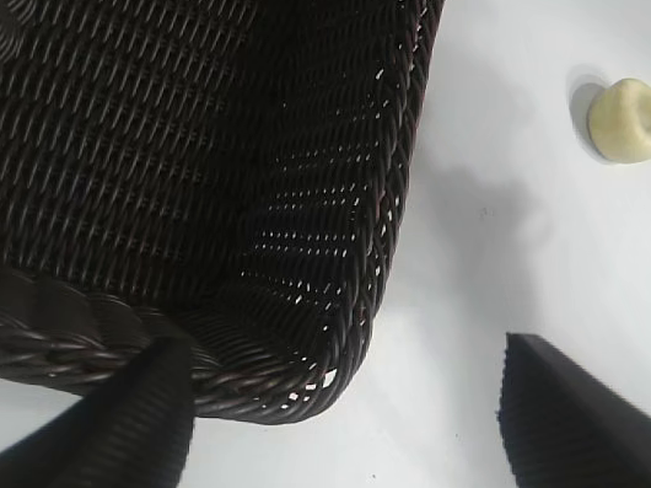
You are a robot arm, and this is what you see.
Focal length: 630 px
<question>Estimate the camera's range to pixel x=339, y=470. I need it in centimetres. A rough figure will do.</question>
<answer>37 cm</answer>
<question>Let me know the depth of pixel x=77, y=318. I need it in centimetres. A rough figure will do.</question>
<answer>24 cm</answer>
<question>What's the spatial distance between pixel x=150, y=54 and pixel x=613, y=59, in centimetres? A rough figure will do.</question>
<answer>44 cm</answer>
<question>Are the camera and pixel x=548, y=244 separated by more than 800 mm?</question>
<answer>No</answer>
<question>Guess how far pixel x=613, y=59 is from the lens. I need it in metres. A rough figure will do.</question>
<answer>0.59 m</answer>
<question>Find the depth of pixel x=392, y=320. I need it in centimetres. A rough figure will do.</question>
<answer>41 cm</answer>
